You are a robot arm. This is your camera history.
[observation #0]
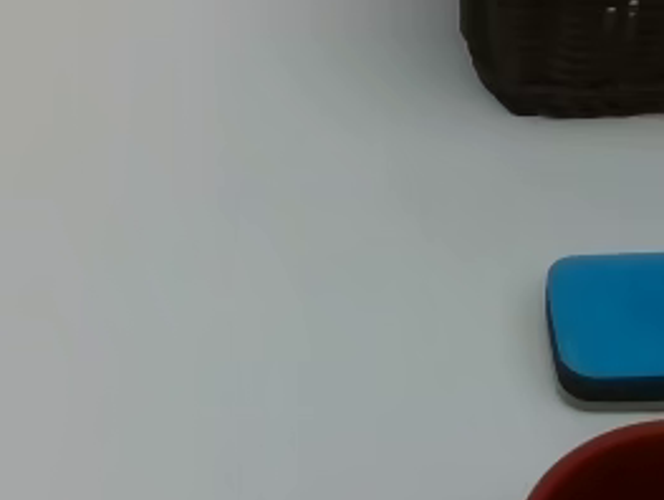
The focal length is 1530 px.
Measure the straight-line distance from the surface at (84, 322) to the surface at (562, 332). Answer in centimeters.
15 centimetres
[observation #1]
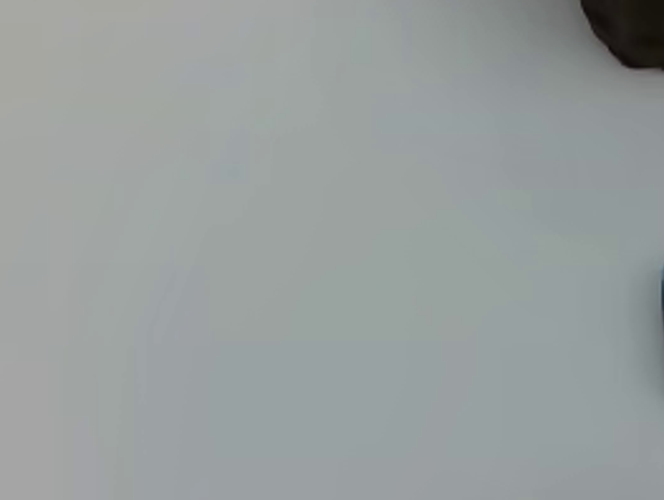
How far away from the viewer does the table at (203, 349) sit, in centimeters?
49 centimetres
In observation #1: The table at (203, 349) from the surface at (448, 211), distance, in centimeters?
9 centimetres
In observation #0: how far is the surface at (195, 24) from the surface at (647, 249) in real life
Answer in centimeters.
20 centimetres
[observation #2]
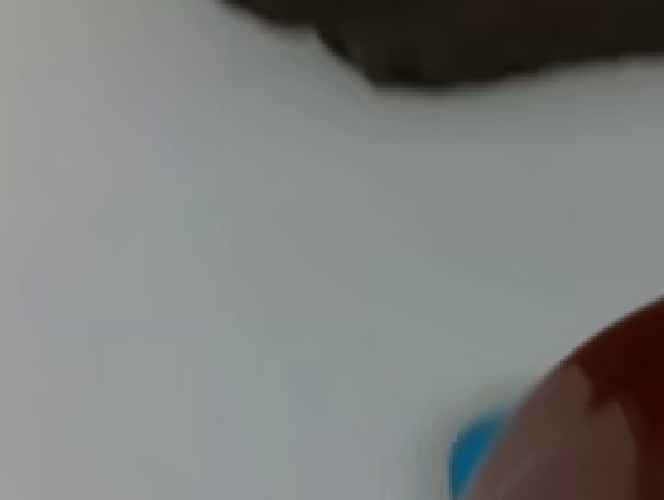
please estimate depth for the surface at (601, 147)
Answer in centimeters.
37 centimetres
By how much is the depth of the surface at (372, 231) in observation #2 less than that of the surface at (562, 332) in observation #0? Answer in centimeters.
10 centimetres
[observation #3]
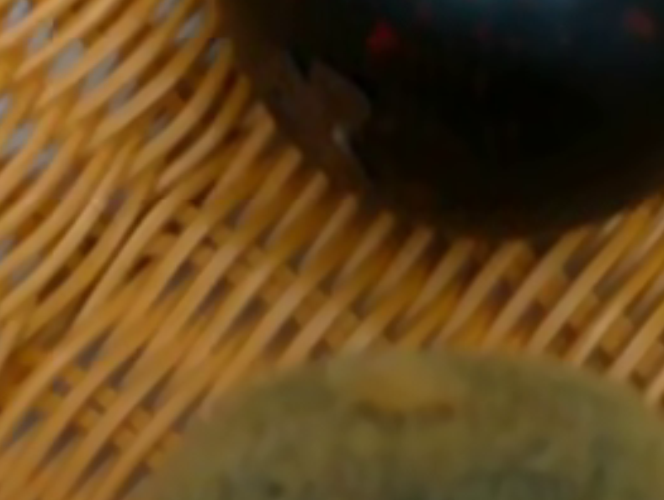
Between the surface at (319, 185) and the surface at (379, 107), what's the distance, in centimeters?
4 centimetres
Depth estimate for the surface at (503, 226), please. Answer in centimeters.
17 centimetres
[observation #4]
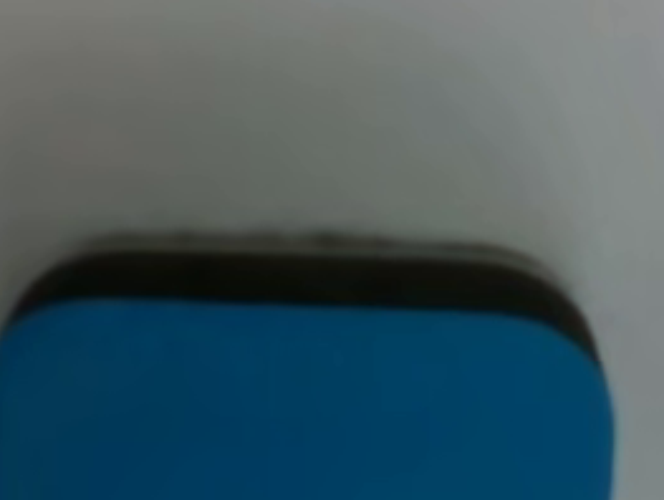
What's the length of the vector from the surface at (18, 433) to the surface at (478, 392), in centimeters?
3 centimetres
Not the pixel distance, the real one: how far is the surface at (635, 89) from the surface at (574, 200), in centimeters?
1 centimetre
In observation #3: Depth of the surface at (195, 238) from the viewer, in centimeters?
19 centimetres
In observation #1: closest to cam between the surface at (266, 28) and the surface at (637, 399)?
the surface at (637, 399)
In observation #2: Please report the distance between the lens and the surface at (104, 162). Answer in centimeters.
37 centimetres
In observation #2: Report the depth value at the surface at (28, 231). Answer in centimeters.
37 centimetres
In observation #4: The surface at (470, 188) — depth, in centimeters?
12 centimetres
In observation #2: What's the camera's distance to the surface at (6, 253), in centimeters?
37 centimetres
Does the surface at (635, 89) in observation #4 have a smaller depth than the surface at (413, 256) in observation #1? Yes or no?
yes
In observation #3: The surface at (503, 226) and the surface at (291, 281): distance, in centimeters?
4 centimetres
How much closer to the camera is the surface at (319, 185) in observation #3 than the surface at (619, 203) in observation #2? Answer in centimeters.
17 centimetres
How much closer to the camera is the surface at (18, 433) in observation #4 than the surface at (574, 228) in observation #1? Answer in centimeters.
38 centimetres
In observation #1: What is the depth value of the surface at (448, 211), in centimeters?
51 centimetres
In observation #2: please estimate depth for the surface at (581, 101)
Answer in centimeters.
37 centimetres
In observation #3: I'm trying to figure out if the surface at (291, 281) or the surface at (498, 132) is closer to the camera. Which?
the surface at (498, 132)
